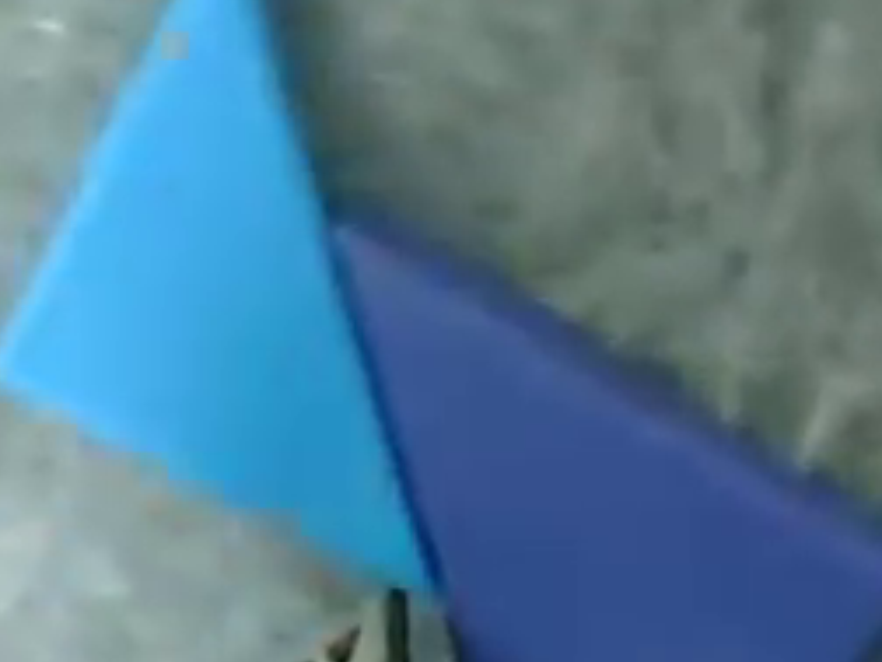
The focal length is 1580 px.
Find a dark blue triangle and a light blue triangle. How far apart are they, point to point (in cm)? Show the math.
Dark blue triangle: pixel (617, 628), depth ≈ 11.7 cm
Light blue triangle: pixel (197, 295), depth ≈ 10.8 cm
Gap across the image ≈ 3.7 cm
Depth gap = 11.7 − 10.8 = 0.9 cm
Straight-line distance = √(gap across the image² + depth gap²) = √(3.7² + 0.9²) = 3.8 cm
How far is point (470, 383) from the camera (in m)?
0.111
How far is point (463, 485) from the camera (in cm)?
11.4
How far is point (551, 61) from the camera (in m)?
0.112
